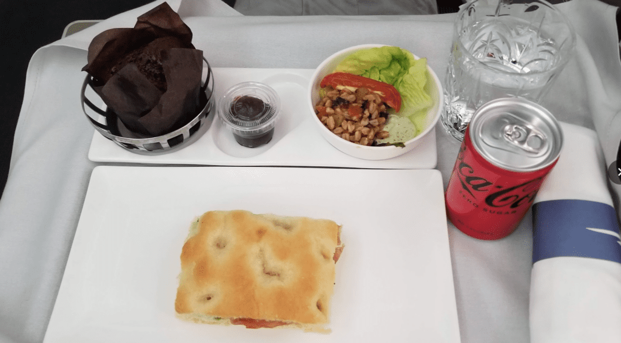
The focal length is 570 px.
Query: Estimate depth: the coca-cola can seen at [501, 166].
1: 18.2 centimeters 2: 31.6 centimeters
Result: 2
Query: what is distance between the toasted focaccia bread seen at [259, 271] and the spot at pixel [259, 70]
1: 10.5 centimeters 2: 31.5 centimeters 3: 54.5 centimeters 4: 18.2 centimeters
Result: 4
Query: I want to know how far the black and white striped basket seen at [150, 143] is from the coca-cola can seen at [501, 166].
1: 42.8 centimeters 2: 23.8 centimeters
Result: 2
Query: Report the depth value at the white salad bowl.
1: 20.4 centimeters 2: 40.0 centimeters
Result: 2
